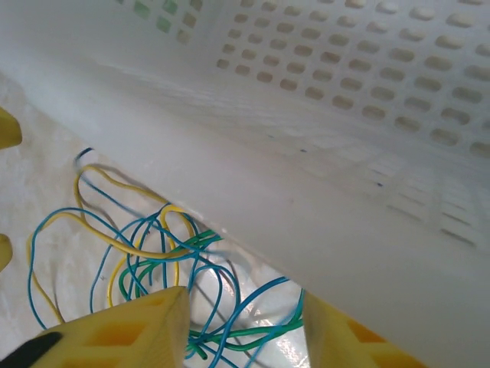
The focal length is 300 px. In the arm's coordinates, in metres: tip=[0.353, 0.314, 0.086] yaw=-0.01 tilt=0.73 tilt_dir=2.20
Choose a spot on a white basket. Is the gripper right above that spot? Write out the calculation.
White basket: at (349, 130)
Where the gripper would land: (311, 269)
Gap right in the picture ≈ 0.023 m
Gap up in the picture ≈ 0.068 m
Picture right, in the arm's axes = (cos(yaw), sin(yaw)) = (cos(-0.01), sin(-0.01)) = (1.000, -0.010)
Picture up, in the arm's axes = (-sin(yaw), cos(yaw)) = (0.010, 1.000)
Move = gap right × picture right + gap up × picture up = 0.023 × (1.000, -0.010) + 0.068 × (0.010, 1.000) = (0.024, 0.068) m
Target = tip + move = (0.353, 0.314) + (0.024, 0.068) = (0.377, 0.382) m
Distance to move = √(0.024² + 0.068²) = 0.072 m
Lined up (within 0.02 m)? 0.072 ≥ 0.02, so no
